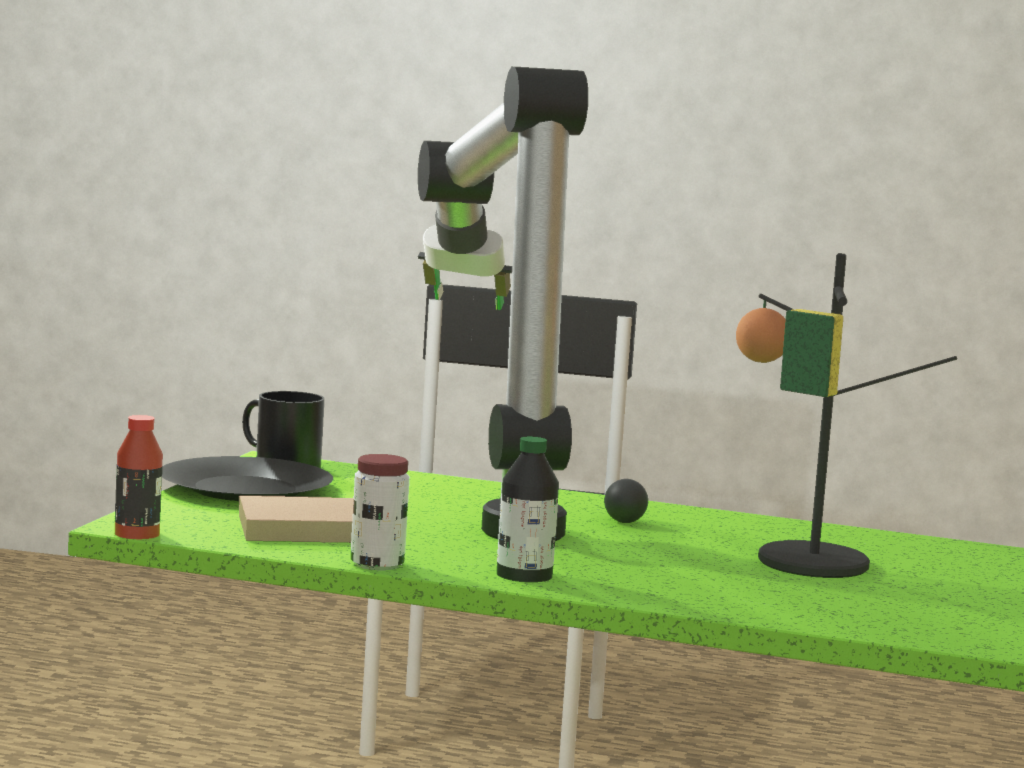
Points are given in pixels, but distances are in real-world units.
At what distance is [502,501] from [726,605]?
0.912 feet

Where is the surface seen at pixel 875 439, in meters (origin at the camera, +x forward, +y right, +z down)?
(4.978, 0.831, 0.127)

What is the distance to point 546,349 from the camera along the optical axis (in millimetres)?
2636

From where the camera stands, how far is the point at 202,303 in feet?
17.130

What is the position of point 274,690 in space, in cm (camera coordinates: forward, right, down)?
(444.6, -48.5, 62.5)

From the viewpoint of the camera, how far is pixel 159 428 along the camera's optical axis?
17.355 ft

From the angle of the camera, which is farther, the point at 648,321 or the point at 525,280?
the point at 648,321

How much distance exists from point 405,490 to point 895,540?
0.695 m

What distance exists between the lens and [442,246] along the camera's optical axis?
2918 mm

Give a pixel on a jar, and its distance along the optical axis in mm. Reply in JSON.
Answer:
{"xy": [380, 512], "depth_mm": 2456}

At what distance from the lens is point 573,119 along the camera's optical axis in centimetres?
261.2

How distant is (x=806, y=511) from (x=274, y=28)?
1671 millimetres

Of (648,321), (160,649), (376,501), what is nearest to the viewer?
(376,501)

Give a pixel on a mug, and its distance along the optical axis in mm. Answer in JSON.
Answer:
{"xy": [287, 426], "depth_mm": 2931}

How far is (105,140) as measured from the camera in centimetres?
520.3

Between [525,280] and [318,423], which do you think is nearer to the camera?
[525,280]

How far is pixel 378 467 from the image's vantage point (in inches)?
96.44

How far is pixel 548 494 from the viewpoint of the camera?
8.050ft

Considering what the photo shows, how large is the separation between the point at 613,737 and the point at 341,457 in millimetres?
1222
